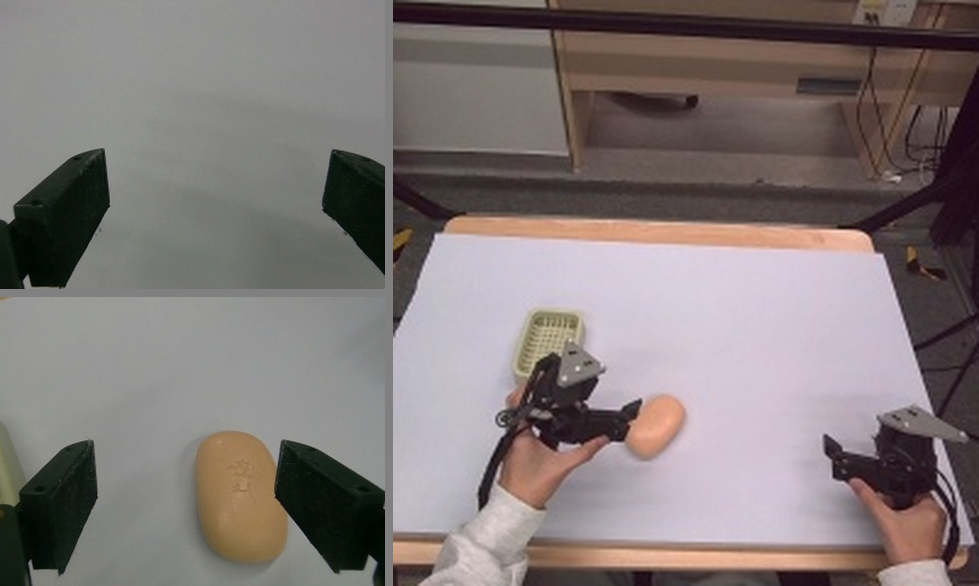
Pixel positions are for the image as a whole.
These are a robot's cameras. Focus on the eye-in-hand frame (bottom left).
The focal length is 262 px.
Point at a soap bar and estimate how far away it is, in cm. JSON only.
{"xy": [240, 496], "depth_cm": 16.1}
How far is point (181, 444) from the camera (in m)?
0.212
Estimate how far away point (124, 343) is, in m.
0.279
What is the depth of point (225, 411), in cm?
23.0
